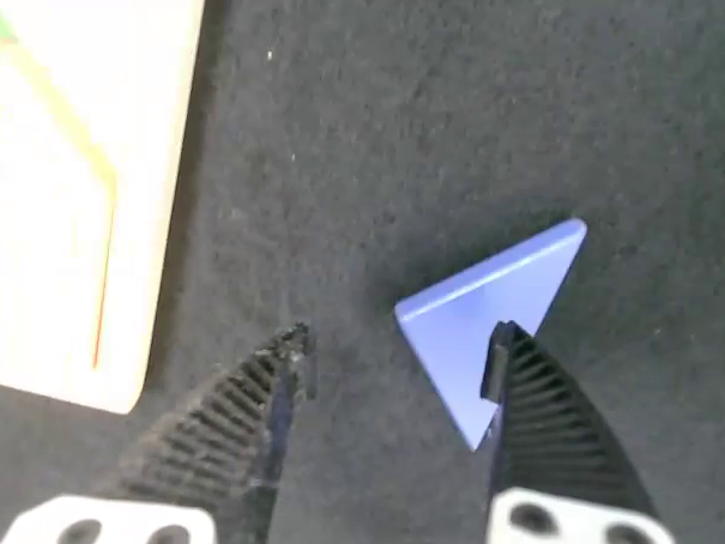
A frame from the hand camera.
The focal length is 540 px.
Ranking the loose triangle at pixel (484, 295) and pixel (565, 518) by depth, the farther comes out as the loose triangle at pixel (484, 295).
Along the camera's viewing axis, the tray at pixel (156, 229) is 12.8 centimeters out.
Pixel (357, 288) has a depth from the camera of 13.8 centimeters.
